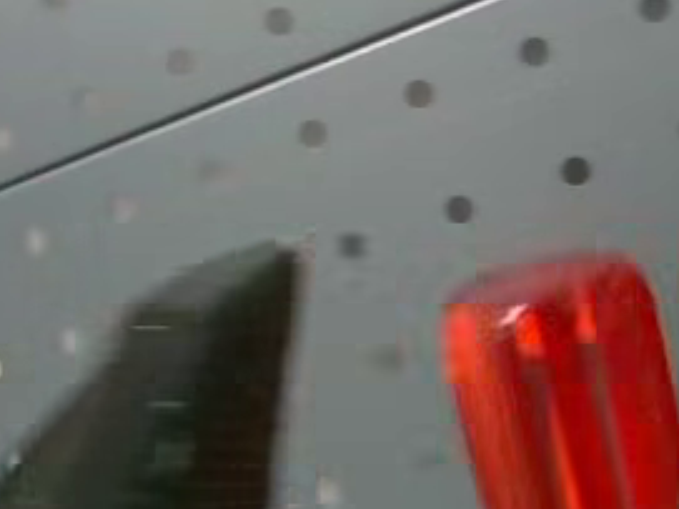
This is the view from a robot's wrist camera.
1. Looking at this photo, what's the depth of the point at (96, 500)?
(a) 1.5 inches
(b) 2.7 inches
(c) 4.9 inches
b
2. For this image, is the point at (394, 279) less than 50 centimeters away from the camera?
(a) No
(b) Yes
b
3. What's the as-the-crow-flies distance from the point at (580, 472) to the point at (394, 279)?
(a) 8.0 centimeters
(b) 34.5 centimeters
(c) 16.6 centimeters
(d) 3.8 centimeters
a
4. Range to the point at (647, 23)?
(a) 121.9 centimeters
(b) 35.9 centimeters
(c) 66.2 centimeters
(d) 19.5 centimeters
d
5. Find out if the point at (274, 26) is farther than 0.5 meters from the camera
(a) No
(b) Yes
a
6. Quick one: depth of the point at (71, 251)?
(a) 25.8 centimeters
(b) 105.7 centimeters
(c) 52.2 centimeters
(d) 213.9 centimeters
a
